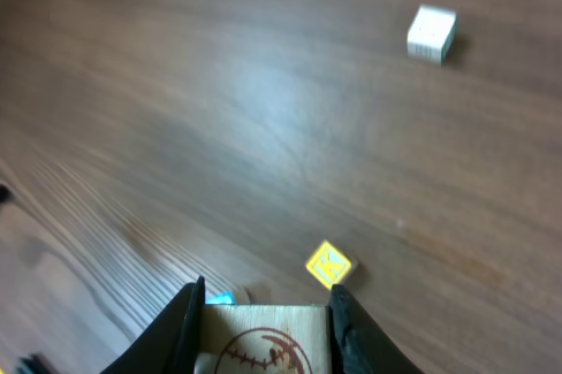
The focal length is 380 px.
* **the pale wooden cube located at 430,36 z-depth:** 12.3 inches
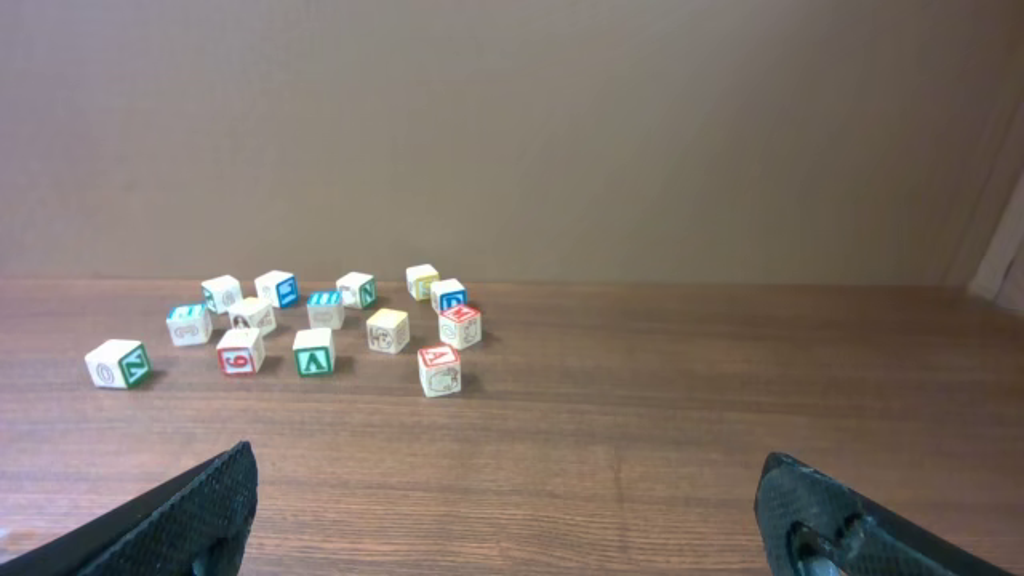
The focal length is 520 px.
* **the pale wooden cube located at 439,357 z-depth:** 17.0 inches
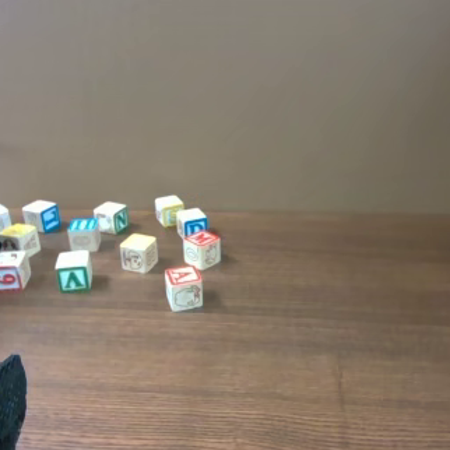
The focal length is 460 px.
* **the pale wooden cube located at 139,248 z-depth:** 19.0 inches
